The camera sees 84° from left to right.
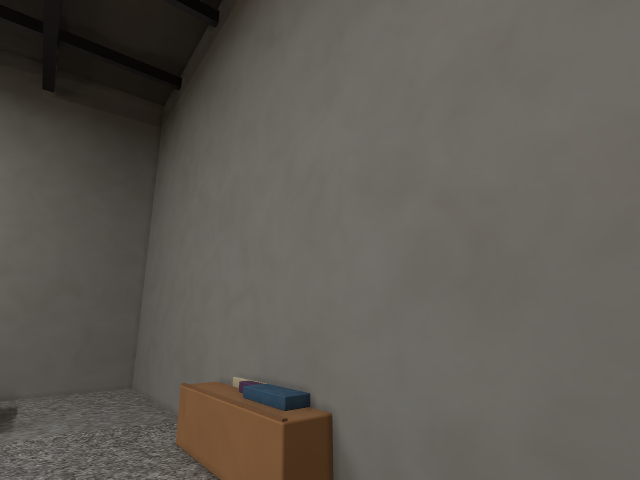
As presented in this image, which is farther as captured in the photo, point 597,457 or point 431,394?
point 431,394

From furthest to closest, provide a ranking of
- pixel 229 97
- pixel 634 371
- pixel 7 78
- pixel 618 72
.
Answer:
1. pixel 7 78
2. pixel 229 97
3. pixel 618 72
4. pixel 634 371

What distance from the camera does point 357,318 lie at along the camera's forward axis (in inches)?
58.17

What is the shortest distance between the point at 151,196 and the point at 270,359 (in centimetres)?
407.7

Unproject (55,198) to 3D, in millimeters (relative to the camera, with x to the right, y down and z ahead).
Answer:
(-3327, -522, 4444)

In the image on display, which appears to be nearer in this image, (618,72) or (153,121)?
(618,72)

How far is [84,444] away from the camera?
2.30m

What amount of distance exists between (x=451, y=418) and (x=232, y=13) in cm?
383.3

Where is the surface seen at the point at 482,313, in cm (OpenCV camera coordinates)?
(48.8, 22.1, 106.0)

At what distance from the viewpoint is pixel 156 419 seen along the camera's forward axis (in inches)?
115.41

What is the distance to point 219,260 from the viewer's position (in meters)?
2.79

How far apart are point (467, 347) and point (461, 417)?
0.684 ft

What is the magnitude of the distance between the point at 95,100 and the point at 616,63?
5838 mm

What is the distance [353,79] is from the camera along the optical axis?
1.74 m

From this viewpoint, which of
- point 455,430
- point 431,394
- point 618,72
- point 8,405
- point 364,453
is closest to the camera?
point 618,72

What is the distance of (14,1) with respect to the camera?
148.65 inches

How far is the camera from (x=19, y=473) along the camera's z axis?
1833 mm

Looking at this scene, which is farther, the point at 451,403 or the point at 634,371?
the point at 451,403

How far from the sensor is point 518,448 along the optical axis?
0.93 metres

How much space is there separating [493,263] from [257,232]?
1.58m

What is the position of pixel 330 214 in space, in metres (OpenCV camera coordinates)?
(0.051, -0.125, 1.728)

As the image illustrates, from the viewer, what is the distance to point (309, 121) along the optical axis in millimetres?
2009

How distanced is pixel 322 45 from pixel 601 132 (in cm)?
156.8
